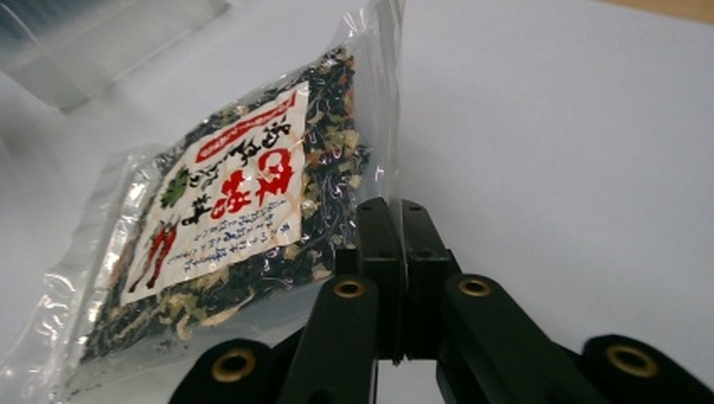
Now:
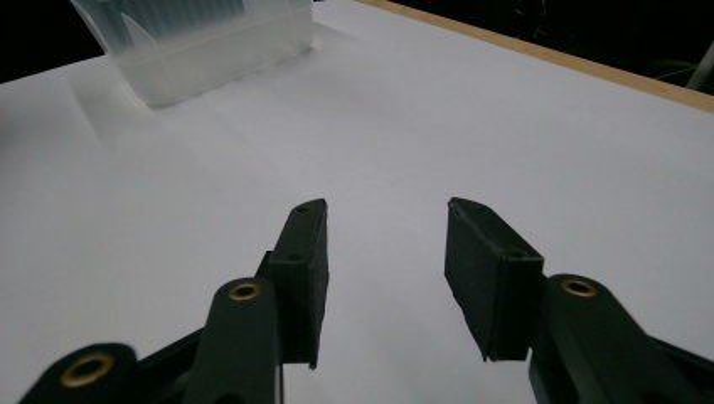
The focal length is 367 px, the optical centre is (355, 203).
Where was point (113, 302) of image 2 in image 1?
[33, 341]
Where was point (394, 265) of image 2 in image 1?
hidden
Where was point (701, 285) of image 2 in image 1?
[635, 237]
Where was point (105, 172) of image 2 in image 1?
[20, 196]
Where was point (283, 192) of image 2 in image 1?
hidden
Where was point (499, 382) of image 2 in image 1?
[408, 380]
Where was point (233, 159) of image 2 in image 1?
[147, 158]
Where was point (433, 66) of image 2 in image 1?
[361, 2]
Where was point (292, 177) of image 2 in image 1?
hidden
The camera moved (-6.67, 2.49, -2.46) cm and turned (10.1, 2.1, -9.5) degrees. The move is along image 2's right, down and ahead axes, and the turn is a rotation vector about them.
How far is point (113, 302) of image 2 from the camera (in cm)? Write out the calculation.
Same point in image 1: (33, 341)
Lens distortion: small
Corrected for the turn = (33, 341) rotated by (-10.1, -2.1, 9.5) degrees = (-44, 362)
Parallax in x = -44 - 113 = -157 px
Pixels from centre = -44 - 355 = -399 px
Depth = (focal length * move right - pixels from centre * move ahead) / parallax = (367 * (-6.67) - (-399) * (-2.46)) / (-157) = (-2447.89 - 981.54) / (-157) = -3429.43 / (-157) = 21.8 cm
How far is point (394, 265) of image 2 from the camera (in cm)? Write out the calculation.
Same point in image 1: hidden, so can't triangulate
Estimated depth ~ 22.4 cm
